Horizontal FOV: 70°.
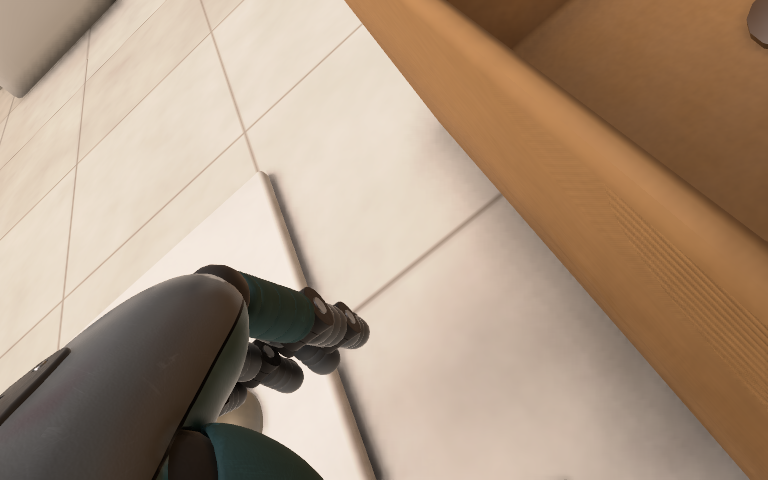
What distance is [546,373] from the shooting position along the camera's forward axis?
277 mm

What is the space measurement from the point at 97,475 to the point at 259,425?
0.288 meters

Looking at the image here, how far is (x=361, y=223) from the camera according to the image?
41.1 cm

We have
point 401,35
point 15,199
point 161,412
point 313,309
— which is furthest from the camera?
point 15,199

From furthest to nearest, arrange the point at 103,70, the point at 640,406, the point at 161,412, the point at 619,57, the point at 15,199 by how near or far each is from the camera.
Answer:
1. the point at 103,70
2. the point at 15,199
3. the point at 619,57
4. the point at 640,406
5. the point at 161,412

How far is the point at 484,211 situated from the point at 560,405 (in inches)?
5.18

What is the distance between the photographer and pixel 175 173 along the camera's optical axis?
25.10 inches

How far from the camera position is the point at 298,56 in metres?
0.604

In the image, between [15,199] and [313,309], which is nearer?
[313,309]

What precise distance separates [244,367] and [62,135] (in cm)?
96.9

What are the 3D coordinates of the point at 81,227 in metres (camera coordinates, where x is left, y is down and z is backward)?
(0.398, -0.016, -0.721)

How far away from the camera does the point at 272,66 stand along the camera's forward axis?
0.629 metres

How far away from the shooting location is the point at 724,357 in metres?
0.069

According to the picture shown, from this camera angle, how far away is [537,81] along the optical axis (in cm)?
6.7

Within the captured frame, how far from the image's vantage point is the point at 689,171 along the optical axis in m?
0.280

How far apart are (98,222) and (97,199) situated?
5.6cm

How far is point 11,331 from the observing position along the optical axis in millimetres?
686

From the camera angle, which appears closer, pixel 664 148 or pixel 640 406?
pixel 640 406

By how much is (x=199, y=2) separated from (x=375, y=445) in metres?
0.834

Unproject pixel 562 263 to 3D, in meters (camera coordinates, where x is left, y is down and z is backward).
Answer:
(-0.095, 0.013, -0.291)

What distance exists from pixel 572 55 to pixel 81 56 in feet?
3.858

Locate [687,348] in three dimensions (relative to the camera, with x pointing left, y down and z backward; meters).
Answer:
(-0.052, 0.019, -0.094)

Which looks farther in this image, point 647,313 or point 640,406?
point 640,406
